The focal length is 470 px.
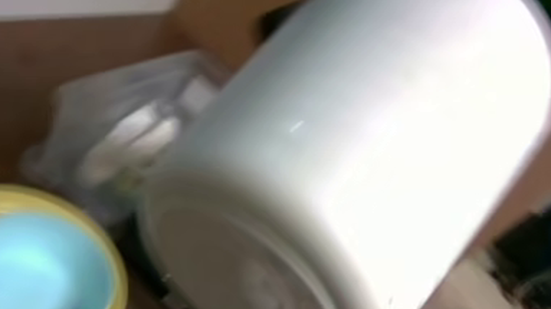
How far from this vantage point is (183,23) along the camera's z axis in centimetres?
103.3

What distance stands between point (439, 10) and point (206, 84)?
24.91 inches

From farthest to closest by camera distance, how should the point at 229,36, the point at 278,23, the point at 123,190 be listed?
the point at 229,36, the point at 123,190, the point at 278,23

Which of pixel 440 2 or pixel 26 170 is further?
pixel 26 170

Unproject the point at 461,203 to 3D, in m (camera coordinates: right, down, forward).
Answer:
(0.038, 0.010, 0.101)

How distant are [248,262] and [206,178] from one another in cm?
2.0

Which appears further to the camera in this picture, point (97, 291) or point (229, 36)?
point (229, 36)

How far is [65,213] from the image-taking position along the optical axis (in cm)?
43.7

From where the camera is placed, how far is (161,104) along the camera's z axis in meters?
0.692

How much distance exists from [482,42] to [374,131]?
37 millimetres

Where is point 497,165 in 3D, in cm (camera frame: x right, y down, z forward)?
(4.8, 0.3, 10.9)

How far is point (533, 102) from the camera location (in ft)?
0.379

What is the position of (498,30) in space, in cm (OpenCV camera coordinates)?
(4.8, -2.7, 11.0)

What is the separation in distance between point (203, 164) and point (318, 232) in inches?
0.95

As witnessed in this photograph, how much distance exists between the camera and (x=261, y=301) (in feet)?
0.326

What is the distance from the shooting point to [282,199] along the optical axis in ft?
0.265

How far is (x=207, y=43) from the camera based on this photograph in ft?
3.343

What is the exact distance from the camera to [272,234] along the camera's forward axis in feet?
0.275

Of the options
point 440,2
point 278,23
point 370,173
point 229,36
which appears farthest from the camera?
point 229,36

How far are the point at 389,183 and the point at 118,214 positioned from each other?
45.9 centimetres

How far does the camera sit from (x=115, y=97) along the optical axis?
0.566 m

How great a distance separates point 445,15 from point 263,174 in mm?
56

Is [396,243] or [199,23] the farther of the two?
[199,23]
